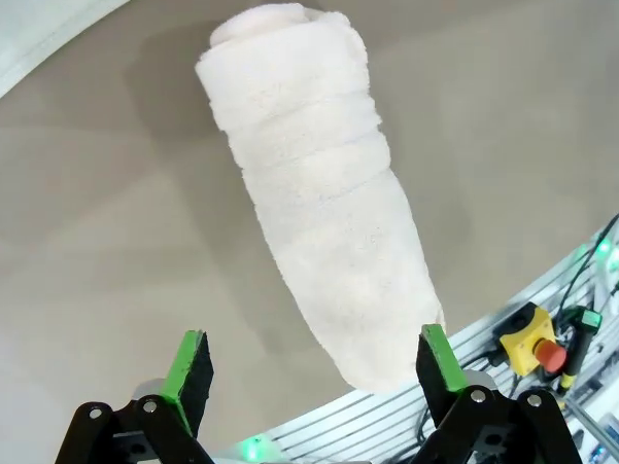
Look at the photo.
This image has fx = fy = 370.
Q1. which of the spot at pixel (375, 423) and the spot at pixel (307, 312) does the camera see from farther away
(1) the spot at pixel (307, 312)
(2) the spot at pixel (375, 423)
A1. 2

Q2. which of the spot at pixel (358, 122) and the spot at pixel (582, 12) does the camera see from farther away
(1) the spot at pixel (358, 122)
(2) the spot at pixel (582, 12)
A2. 2

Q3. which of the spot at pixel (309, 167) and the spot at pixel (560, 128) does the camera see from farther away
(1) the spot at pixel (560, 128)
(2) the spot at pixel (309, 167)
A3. 1

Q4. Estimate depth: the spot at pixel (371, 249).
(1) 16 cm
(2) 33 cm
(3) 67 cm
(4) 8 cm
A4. 1

